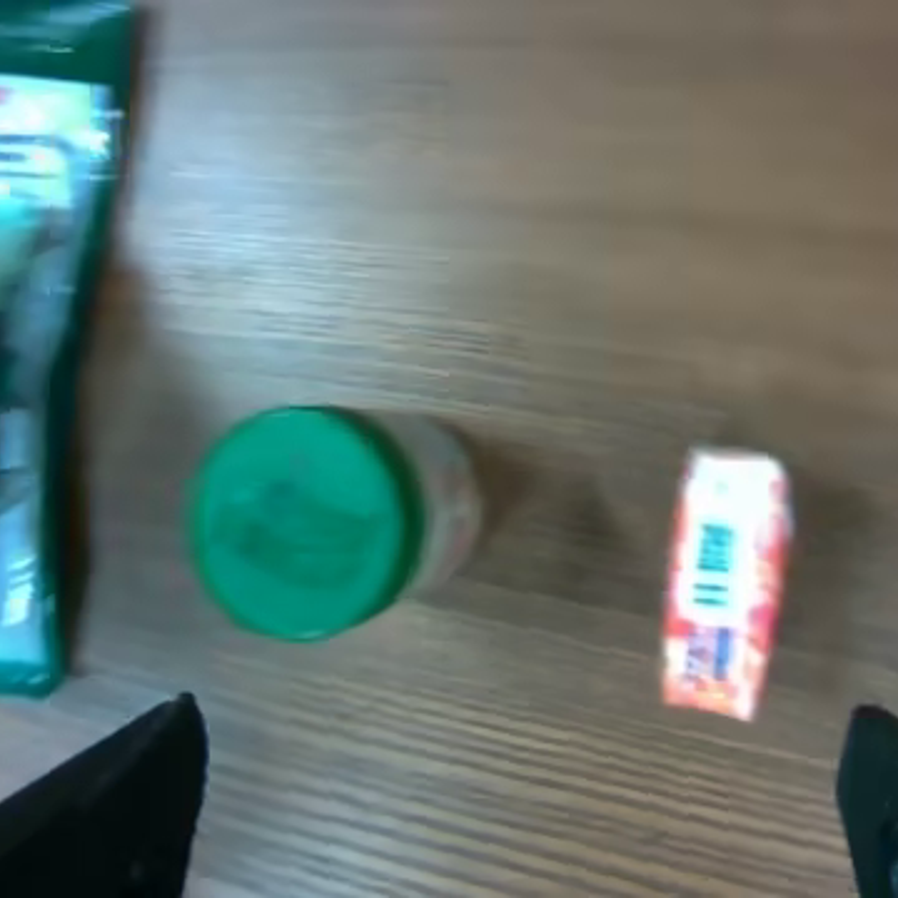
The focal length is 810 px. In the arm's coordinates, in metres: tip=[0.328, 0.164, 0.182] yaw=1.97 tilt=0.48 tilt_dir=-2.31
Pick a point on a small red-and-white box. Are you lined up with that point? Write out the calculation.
Small red-and-white box: at (732, 579)
Where the gripper would land: (640, 549)
Gap right in the image ≈ 0.029 m
Gap up in the image ≈ -0.001 m
Image right, in the arm's axes = (cos(yaw), sin(yaw)) = (cos(1.97), sin(1.97)) = (-0.389, 0.921)
Image up, in the arm's axes = (-sin(yaw), cos(yaw)) = (-0.921, -0.389)
Move = gap right * image right + gap up * image up = 0.029 * (-0.389, 0.921) + (-0.001) * (-0.921, -0.389) = (-0.010, 0.027) m
Target = tip + move = (0.328, 0.164) + (-0.010, 0.027) = (0.318, 0.191) m
Distance to move = sqrt((-0.010)^2 + 0.027^2) = 0.029 m
Lined up (within 0.02 m)? 0.029 >= 0.02, so no
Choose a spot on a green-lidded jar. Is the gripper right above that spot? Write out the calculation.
Green-lidded jar: at (310, 520)
Where the gripper would land: (640, 549)
Gap right in the image ≈ -0.083 m
Gap up in the image ≈ 0.016 m
Image right, in the arm's axes = (cos(yaw), sin(yaw)) = (cos(1.97), sin(1.97)) = (-0.389, 0.921)
Image up, in the arm's axes = (-sin(yaw), cos(yaw)) = (-0.921, -0.389)
Move = gap right * image right + gap up * image up = -0.083 * (-0.389, 0.921) + 0.016 * (-0.921, -0.389) = (0.018, -0.083) m
Target = tip + move = (0.328, 0.164) + (0.018, -0.083) = (0.346, 0.081) m
Distance to move = sqrt(0.018^2 + (-0.083)^2) = 0.085 m
Lined up (within 0.02 m)? 0.085 >= 0.02, so no
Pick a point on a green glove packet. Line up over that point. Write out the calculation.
Green glove packet: at (33, 298)
Where the gripper would land: (640, 549)
Gap right in the image ≈ -0.239 m
Gap up in the image ≈ 0.095 m
Image right, in the arm's axes = (cos(yaw), sin(yaw)) = (cos(1.97), sin(1.97)) = (-0.389, 0.921)
Image up, in the arm's axes = (-sin(yaw), cos(yaw)) = (-0.921, -0.389)
Move = gap right * image right + gap up * image up = -0.239 * (-0.389, 0.921) + 0.095 * (-0.921, -0.389) = (0.005, -0.257) m
Target = tip + move = (0.328, 0.164) + (0.005, -0.257) = (0.333, -0.093) m
Distance to move = sqrt(0.005^2 + (-0.257)^2) = 0.257 m
Lined up already (within 0.02 m)? 0.257 >= 0.02, so no
